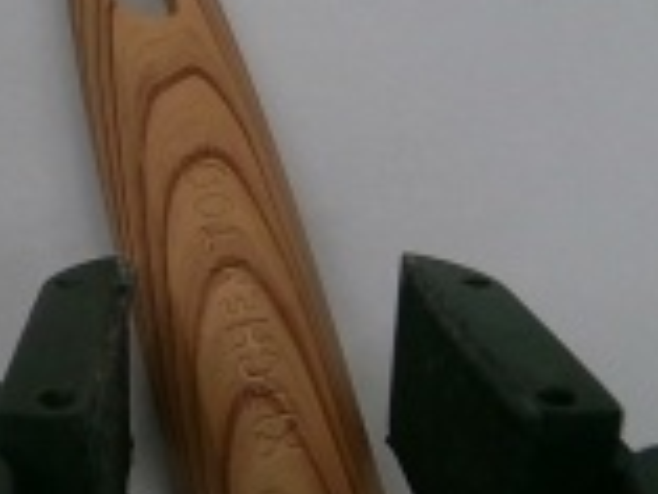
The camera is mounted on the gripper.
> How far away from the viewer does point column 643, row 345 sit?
From where the picture was taken, point column 643, row 345 is about 13 centimetres away.
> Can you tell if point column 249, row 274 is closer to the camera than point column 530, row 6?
Yes
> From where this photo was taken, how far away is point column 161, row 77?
The image puts point column 161, row 77 at a depth of 11 centimetres.
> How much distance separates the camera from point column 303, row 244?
Point column 303, row 244 is at a depth of 11 centimetres.
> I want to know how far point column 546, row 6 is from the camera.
Looking through the camera, point column 546, row 6 is about 14 centimetres away.
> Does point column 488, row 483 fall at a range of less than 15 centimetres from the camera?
Yes
